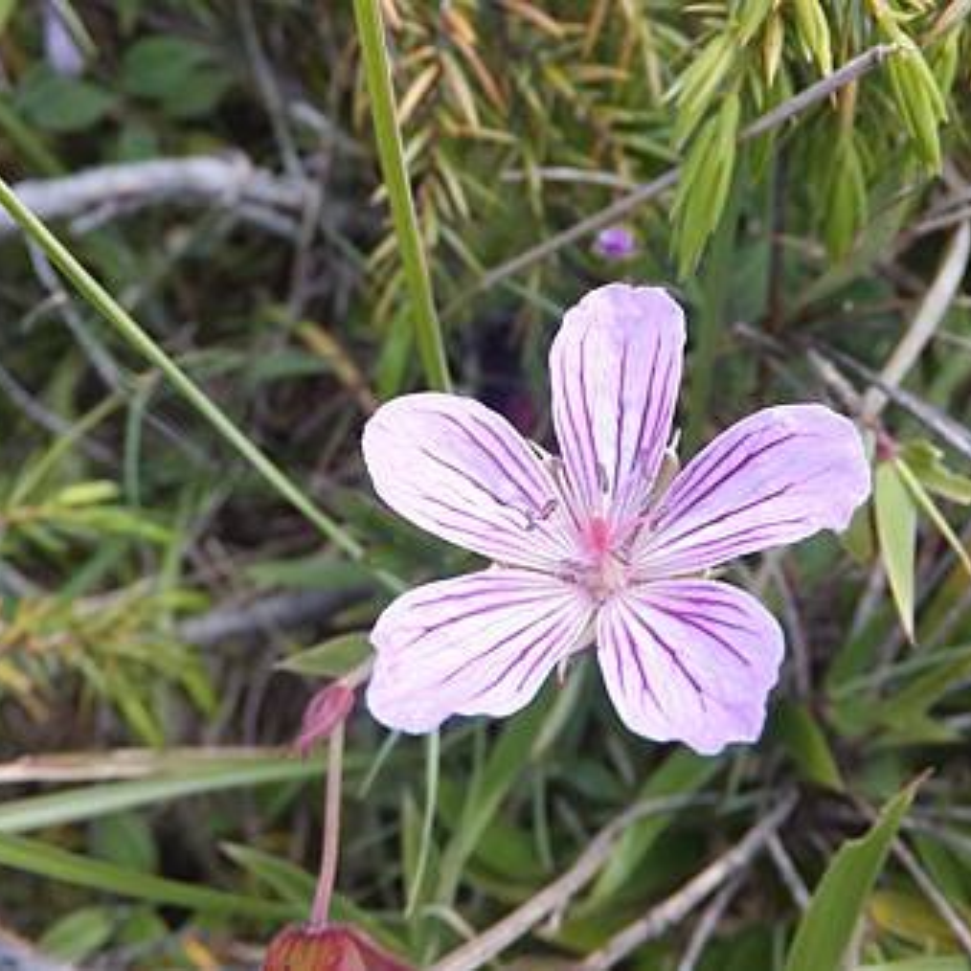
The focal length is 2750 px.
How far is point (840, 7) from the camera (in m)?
0.187
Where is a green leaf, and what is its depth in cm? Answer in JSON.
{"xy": [139, 794], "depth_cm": 21.7}
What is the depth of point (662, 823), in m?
0.225
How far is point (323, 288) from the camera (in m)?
0.257
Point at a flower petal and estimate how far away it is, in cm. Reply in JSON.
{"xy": [616, 395], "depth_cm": 19.1}
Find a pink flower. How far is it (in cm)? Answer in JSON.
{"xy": [598, 538], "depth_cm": 19.7}
